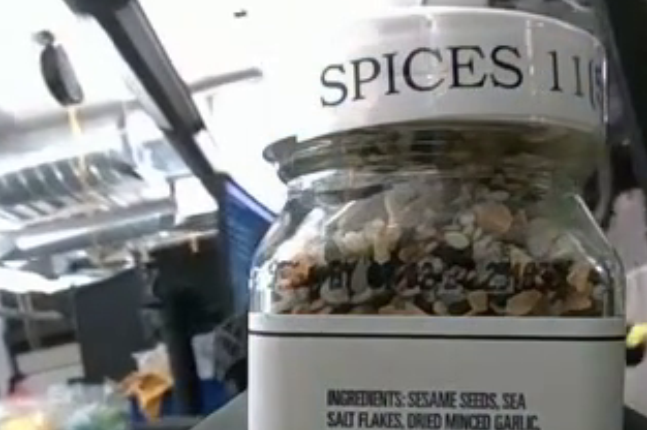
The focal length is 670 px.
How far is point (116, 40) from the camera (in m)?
2.203
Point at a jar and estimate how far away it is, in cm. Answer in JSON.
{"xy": [433, 344], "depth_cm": 7.4}
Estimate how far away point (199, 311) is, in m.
1.162
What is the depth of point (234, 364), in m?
0.546
